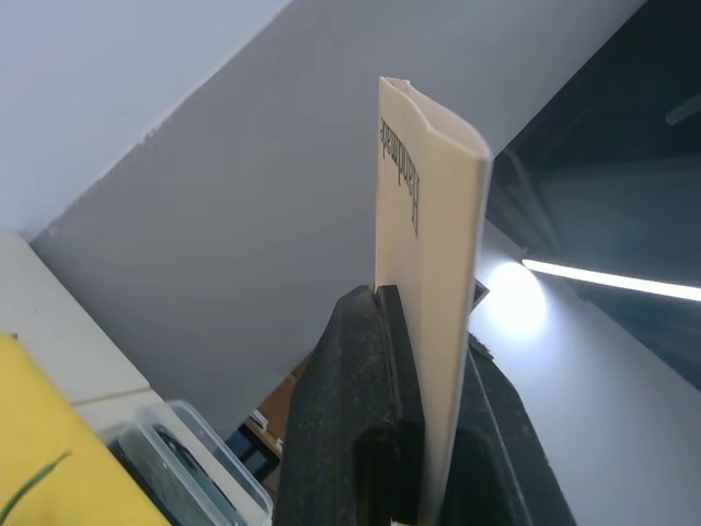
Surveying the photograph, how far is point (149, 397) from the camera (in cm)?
62.0

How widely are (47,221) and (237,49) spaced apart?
46.2cm

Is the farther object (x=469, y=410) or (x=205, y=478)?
(x=205, y=478)

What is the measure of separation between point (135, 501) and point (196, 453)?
4.11 inches

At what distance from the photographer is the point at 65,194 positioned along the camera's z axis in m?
0.776

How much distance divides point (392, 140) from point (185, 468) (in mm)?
488

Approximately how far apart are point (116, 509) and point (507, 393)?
439mm

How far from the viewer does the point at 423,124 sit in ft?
0.217

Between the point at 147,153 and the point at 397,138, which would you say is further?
the point at 147,153

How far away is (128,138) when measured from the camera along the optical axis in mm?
786

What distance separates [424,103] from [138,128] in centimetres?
83.8

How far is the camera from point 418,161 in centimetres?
6.6

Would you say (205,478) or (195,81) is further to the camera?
(195,81)

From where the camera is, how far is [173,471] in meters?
0.455

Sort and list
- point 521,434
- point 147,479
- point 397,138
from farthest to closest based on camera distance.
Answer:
point 147,479 > point 397,138 > point 521,434

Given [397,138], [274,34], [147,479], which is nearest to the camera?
[397,138]

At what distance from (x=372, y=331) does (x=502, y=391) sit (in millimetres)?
21

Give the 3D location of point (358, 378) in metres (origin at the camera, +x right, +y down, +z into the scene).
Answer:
(0.002, 0.017, 0.062)

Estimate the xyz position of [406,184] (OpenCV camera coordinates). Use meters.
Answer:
(0.010, -0.012, 0.070)

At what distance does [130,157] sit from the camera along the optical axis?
0.760 m

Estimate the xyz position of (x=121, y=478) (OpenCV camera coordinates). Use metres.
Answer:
(-0.218, 0.212, 0.416)

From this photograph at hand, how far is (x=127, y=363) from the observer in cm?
65.3

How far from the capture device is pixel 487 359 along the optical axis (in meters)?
0.065
